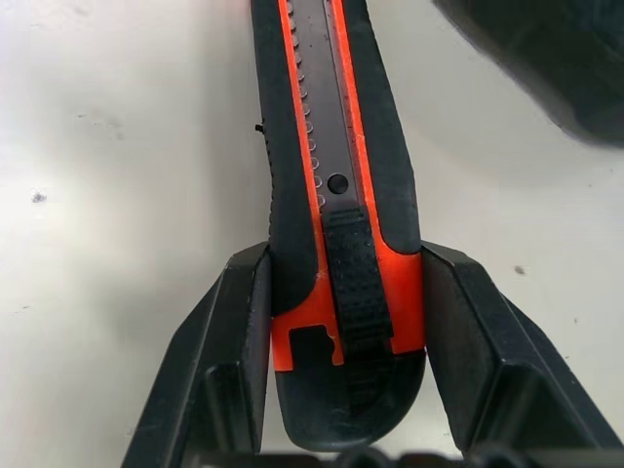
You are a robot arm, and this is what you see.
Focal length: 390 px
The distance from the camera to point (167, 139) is 4.0 in.
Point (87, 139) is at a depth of 4.0 in.
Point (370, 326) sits 3.4 in from the camera.
